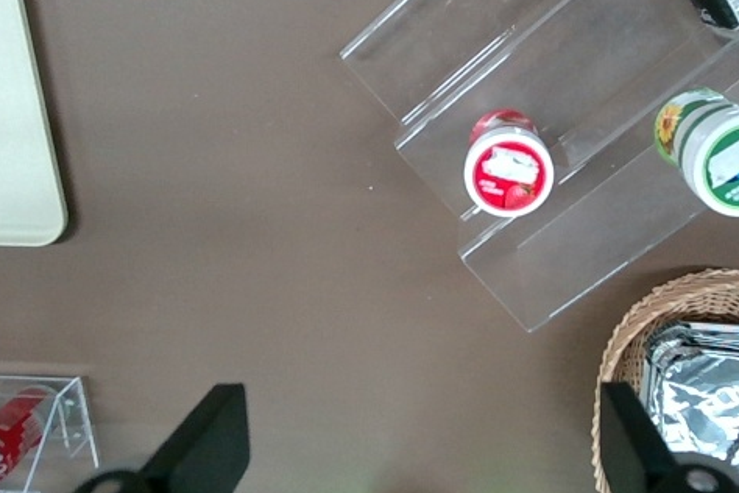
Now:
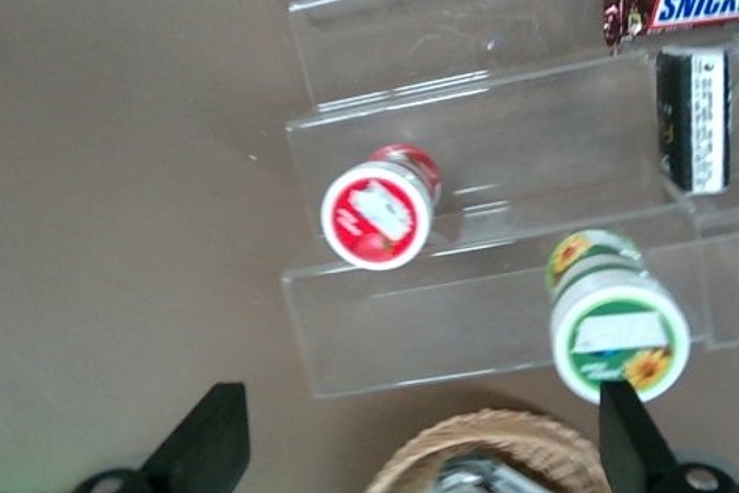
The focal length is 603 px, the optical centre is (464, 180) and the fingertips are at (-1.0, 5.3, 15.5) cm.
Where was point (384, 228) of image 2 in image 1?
[519, 178]
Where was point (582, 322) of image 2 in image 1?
[709, 163]
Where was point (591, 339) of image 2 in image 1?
[722, 172]
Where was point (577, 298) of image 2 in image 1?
[696, 150]
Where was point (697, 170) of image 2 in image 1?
[735, 6]
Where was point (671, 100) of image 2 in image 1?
out of view
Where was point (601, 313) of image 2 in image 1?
[720, 150]
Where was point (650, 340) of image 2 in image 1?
out of view
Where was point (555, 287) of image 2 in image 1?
[672, 153]
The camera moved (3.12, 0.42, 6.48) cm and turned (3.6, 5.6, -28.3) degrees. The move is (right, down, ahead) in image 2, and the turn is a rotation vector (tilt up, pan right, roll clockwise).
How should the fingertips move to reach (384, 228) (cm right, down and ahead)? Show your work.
In image 1: (519, 178)
Lens distortion: small
With the camera's turn undone = (519, 178) rotated by (-3.6, -5.6, 28.3) degrees = (448, 226)
Shift in x = 448 - 384 = 64 px
Pixels from centre = 448 - 464 = -16 px
Depth = (focal length × move right - pixels from centre × move ahead) / shift = (603 × 3.12 - (-16) × 6.48) / 64 = (1881.36 - (-103.68)) / 64 = 1985.04 / 64 = 31.0 cm
Right of the camera = (x - centre x) × depth / focal length = (384 - 464) × 31.0 / 603 = -4.1 cm
Down from the camera = (y - centre y) × depth / focal length = (228 - 180) × 31.0 / 603 = 2.5 cm
From the fingertips = (right, down, depth) - fingertips = (-4.1, 2.5, 31.0) - (-1.0, 5.3, 15.5) = (-3.1, -2.8, 15.5) cm
Between the fingers? no
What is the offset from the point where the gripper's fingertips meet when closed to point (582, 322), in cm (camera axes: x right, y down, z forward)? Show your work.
In image 1: (709, 163)
Lens distortion: small
With the camera's turn undone = (709, 163) rotated by (-3.6, -5.6, 28.3) degrees = (617, 300)
Shift in x = 617 - 582 = 35 px
Pixels from centre = 617 - 464 = 153 px
Depth = (focal length × move right - pixels from centre × move ahead) / shift = (603 × 3.12 - 153 × 6.48) / 35 = (1881.36 - 991.44) / 35 = 889.92 / 35 = 25.4 cm
Right of the camera = (x - centre x) × depth / focal length = (582 - 464) × 25.4 / 603 = 5.0 cm
Down from the camera = (y - centre y) × depth / focal length = (322 - 180) × 25.4 / 603 = 6.0 cm
From the fingertips = (right, down, depth) - fingertips = (5.0, 6.0, 25.4) - (-1.0, 5.3, 15.5) = (6.0, 0.7, 9.9) cm
Between the fingers? no
